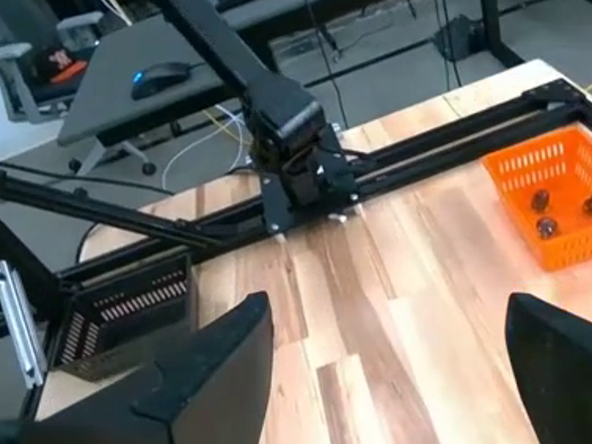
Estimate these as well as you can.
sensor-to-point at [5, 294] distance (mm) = 632
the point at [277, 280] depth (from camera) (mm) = 606
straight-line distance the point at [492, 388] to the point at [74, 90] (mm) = 2604
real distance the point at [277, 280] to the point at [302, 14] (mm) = 540
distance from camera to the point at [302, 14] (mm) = 917
